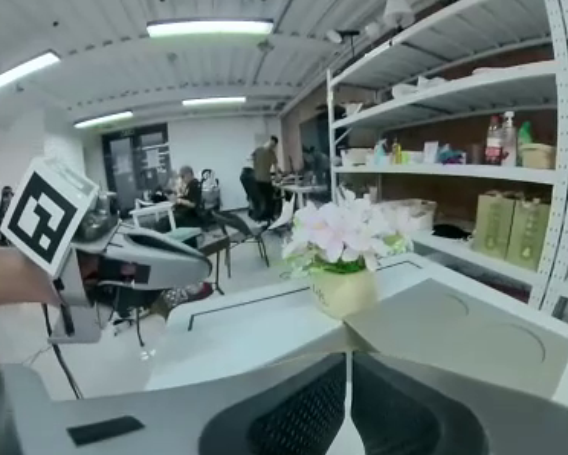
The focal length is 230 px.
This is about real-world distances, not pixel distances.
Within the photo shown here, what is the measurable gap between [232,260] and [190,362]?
8.779 feet

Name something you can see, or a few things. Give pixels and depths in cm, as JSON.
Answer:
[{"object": "lid", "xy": [469, 338], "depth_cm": 18.4}]

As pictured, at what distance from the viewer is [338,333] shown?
273 millimetres

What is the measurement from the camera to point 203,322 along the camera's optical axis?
0.402 meters

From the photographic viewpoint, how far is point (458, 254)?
94.5 centimetres

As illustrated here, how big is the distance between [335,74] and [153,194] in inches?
132.52

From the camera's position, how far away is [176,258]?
0.224 metres

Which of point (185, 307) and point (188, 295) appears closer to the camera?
point (185, 307)

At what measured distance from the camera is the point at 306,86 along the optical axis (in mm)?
4070

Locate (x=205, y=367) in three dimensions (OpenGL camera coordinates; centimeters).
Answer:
(-11.8, -18.9, -29.6)

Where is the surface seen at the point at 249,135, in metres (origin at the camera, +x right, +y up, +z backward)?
(-0.947, 2.376, -5.955)

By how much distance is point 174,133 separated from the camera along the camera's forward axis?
5762 millimetres

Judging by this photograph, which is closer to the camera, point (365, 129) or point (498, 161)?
point (498, 161)

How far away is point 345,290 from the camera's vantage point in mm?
337

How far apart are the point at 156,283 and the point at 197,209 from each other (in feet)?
11.100

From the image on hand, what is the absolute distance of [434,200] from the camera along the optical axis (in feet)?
5.629

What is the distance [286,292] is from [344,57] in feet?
11.023

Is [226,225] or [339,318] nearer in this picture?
[339,318]
